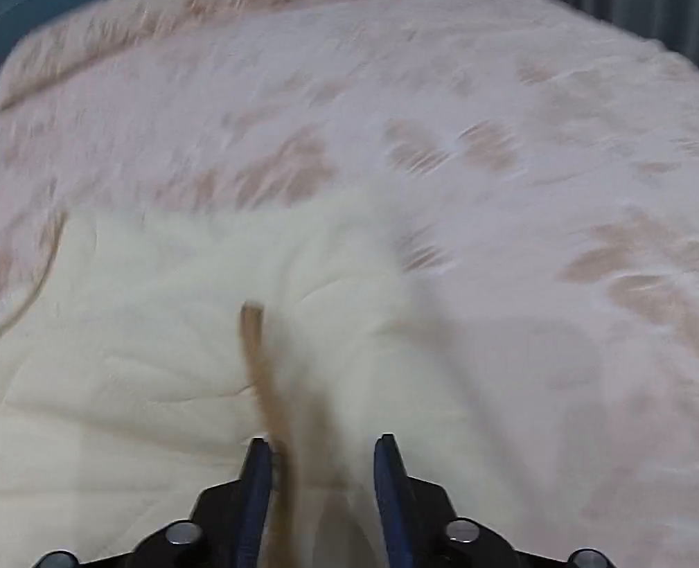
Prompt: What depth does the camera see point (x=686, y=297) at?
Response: 0.205 m

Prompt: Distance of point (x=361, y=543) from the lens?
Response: 0.135 m

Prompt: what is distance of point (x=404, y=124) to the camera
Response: 0.360 m

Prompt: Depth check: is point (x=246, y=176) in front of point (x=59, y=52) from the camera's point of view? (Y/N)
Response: Y

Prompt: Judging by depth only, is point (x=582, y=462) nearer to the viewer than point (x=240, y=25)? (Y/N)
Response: Y

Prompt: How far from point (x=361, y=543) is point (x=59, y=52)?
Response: 1.300 m

